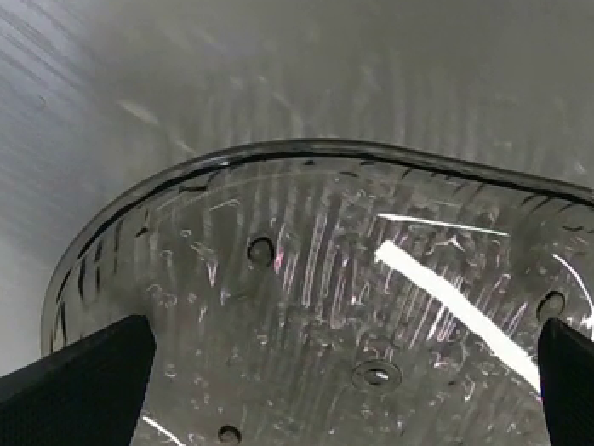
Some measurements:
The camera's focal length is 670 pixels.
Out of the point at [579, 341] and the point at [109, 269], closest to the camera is the point at [579, 341].
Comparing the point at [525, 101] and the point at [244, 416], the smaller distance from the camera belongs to the point at [525, 101].
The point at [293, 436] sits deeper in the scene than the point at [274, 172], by 3.7 cm.
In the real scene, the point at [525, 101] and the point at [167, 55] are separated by 6.5 cm, point to point.
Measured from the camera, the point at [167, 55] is 12.0 cm away.
